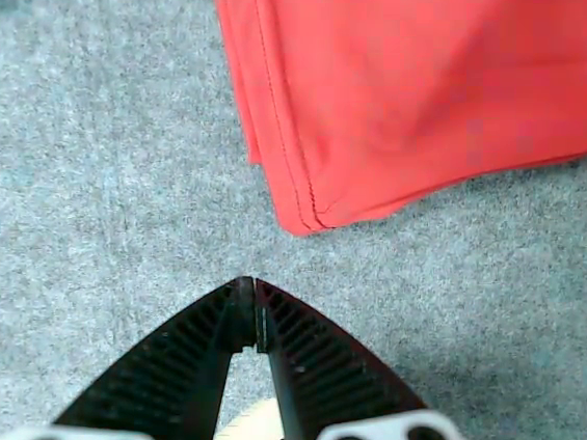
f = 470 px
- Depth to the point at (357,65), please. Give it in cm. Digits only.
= 19.5
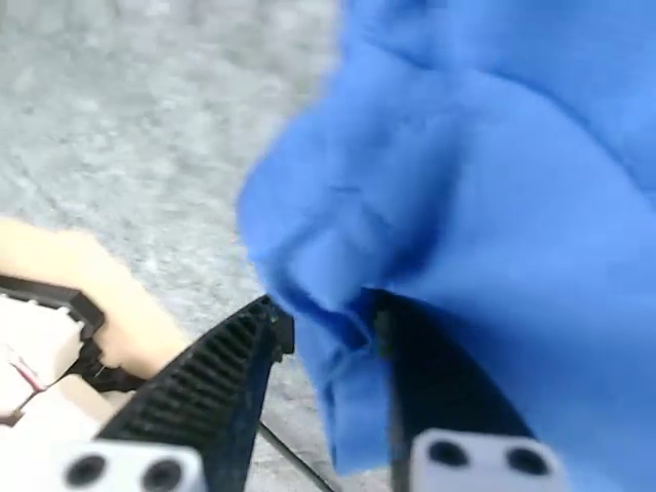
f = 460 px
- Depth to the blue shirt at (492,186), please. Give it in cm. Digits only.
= 8.8
